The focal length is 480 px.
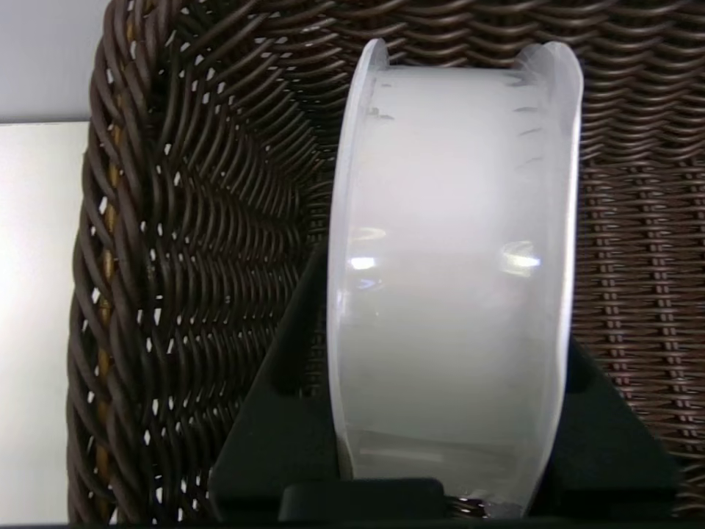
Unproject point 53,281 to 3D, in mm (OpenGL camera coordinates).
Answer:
(-148, -8, -240)

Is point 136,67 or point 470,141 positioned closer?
point 470,141

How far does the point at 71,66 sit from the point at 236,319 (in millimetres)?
140

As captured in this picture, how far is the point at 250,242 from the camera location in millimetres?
175

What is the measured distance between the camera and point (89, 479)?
11.1 cm

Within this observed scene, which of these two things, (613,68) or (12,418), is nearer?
(613,68)

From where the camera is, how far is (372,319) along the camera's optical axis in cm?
7.3

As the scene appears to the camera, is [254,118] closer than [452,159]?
No

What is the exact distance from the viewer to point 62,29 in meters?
0.185

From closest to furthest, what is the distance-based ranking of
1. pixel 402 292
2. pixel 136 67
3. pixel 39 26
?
pixel 402 292 → pixel 136 67 → pixel 39 26

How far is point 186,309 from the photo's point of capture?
0.457 feet

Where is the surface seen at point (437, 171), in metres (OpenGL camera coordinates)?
(0.014, 0.015, -0.077)

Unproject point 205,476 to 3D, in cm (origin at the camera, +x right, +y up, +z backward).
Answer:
(-4.3, -6.2, -14.0)

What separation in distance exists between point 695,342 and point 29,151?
33.3 centimetres

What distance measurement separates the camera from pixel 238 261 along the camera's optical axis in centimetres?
16.7

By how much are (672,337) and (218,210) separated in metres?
0.188

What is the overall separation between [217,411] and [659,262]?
7.34 inches

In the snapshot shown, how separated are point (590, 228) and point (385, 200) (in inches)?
6.32

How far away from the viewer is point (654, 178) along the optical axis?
20.3 cm

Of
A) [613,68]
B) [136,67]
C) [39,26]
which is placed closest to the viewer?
[136,67]

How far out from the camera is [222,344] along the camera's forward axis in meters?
0.154

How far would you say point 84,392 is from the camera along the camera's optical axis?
4.55 inches

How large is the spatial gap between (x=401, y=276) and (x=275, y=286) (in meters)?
0.123
